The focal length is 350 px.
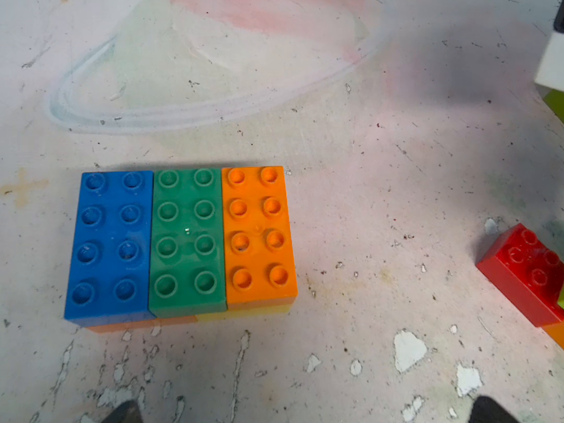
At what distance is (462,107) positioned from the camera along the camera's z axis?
262 mm

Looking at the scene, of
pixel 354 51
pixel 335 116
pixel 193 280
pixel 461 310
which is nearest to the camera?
pixel 193 280

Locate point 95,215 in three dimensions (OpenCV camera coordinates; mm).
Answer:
(-83, 1, 165)

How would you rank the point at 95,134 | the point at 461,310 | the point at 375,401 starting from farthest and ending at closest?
the point at 95,134 > the point at 461,310 > the point at 375,401

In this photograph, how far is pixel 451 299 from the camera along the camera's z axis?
8.00 inches

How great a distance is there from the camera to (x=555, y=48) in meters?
0.127

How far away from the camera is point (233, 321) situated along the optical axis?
0.190m

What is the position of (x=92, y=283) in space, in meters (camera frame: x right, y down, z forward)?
(-0.079, 0.028, 0.155)

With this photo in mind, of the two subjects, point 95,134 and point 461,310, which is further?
point 95,134

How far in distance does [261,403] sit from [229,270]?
0.067 meters

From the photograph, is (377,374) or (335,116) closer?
(377,374)

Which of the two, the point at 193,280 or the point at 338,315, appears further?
the point at 338,315

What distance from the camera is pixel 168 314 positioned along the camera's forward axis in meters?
0.163

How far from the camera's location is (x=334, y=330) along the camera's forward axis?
0.629ft

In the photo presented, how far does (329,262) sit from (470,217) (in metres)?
0.103

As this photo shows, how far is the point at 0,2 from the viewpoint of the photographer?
10.22 inches

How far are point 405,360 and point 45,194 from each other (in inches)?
8.62

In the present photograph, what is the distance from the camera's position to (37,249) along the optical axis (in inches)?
7.75

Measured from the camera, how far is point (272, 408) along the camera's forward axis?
0.176m

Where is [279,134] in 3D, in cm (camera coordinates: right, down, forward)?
(-0.1, -4.8, 23.7)

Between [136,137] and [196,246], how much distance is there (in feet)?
0.341

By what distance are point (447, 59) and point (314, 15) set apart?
11.6 cm

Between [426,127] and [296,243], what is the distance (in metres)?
0.131
